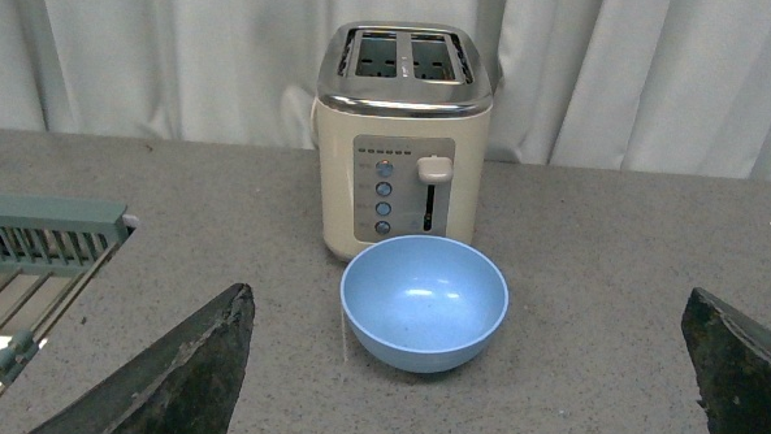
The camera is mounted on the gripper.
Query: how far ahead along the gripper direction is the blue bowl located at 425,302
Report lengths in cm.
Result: about 29.2 cm
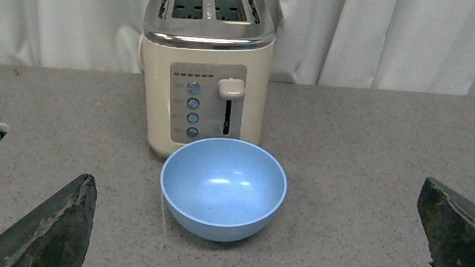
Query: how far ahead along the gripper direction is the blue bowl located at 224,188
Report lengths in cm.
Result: about 29.2 cm
